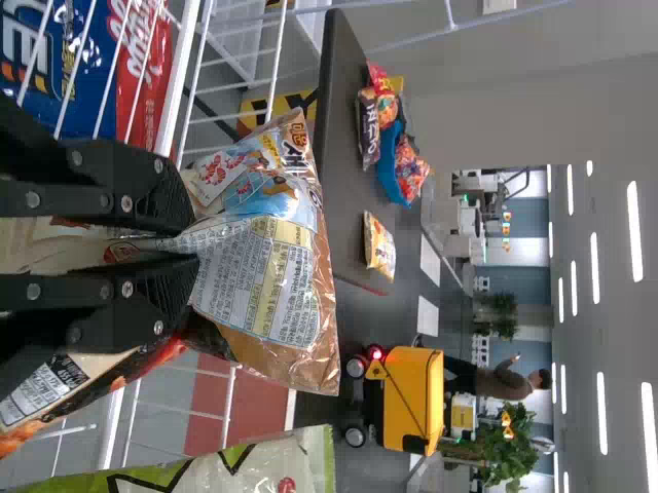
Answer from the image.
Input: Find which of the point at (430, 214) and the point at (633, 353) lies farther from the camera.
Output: The point at (430, 214).
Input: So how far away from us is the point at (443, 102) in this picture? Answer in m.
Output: 1.65 m.
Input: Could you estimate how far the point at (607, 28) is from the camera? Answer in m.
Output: 1.34 m.
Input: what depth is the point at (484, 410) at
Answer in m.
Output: 7.87 m.
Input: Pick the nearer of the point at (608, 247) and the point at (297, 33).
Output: The point at (297, 33).
